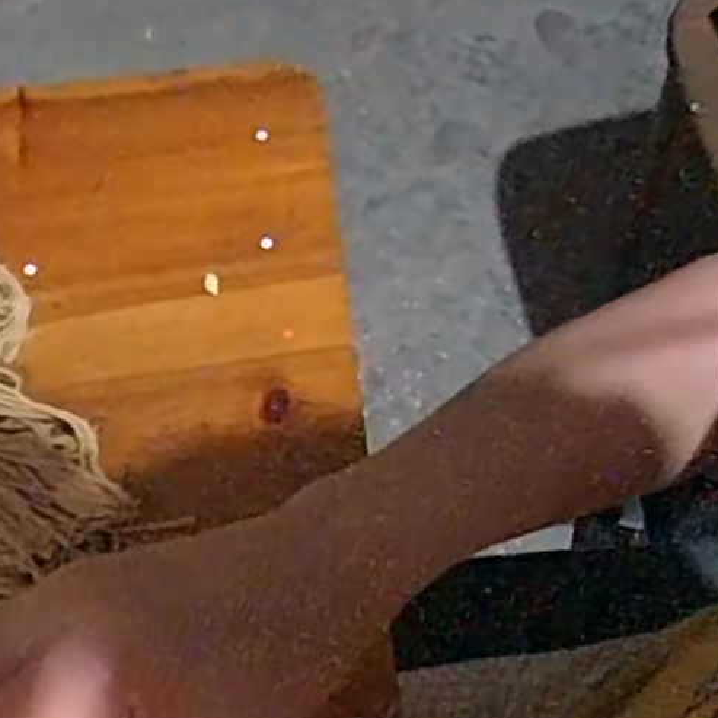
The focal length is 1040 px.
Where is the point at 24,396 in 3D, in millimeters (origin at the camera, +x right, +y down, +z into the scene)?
(-141, 16, 440)

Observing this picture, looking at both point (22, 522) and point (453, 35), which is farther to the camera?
point (453, 35)

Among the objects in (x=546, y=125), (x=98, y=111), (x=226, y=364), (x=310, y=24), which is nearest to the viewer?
(x=226, y=364)

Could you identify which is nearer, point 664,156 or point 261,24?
point 664,156

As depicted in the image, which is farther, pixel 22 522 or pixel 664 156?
pixel 664 156

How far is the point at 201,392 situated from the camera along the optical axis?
0.451 metres

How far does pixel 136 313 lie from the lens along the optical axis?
18.59 inches

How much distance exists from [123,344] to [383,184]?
2.909 feet

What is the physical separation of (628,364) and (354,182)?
38.45 inches

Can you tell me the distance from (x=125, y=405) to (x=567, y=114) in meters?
1.047

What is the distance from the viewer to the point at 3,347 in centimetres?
45.5

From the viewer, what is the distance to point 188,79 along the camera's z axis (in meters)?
0.522

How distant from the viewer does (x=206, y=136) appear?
1.675 feet

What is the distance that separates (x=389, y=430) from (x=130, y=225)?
0.710m

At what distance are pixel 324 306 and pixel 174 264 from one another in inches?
2.88

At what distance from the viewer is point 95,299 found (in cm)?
47.6

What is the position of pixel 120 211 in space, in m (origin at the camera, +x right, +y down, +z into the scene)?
(-0.112, -0.068, 0.496)

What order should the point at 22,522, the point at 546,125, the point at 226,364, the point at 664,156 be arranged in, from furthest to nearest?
1. the point at 546,125
2. the point at 664,156
3. the point at 226,364
4. the point at 22,522

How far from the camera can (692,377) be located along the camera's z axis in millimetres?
369

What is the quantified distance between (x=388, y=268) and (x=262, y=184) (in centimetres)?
76.8

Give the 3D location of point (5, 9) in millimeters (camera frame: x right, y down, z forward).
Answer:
(-525, -515, 1600)

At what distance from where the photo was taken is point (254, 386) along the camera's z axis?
0.452m

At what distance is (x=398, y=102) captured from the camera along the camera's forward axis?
4.479 ft
